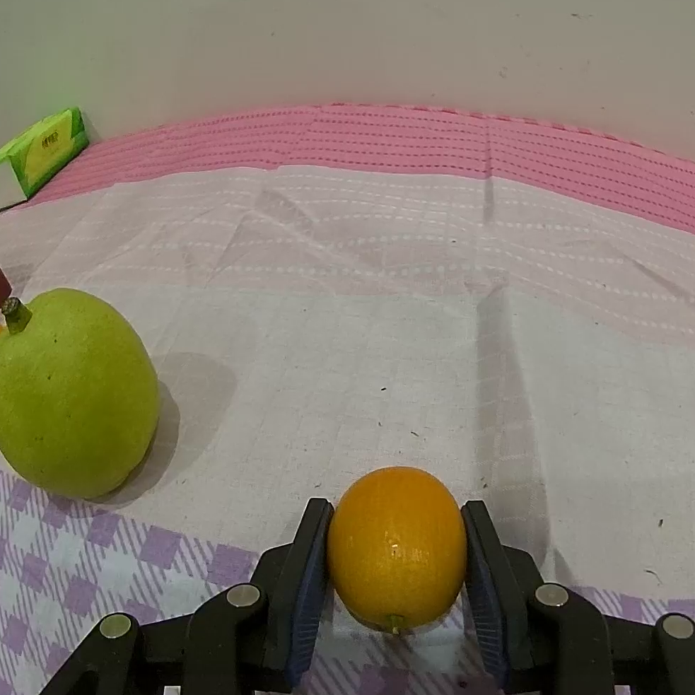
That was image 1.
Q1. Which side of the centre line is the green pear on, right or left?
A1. Left

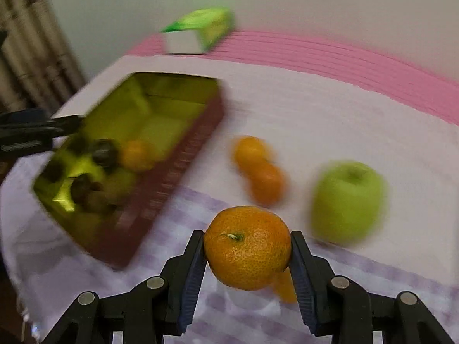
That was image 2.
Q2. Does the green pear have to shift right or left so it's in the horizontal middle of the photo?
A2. Left

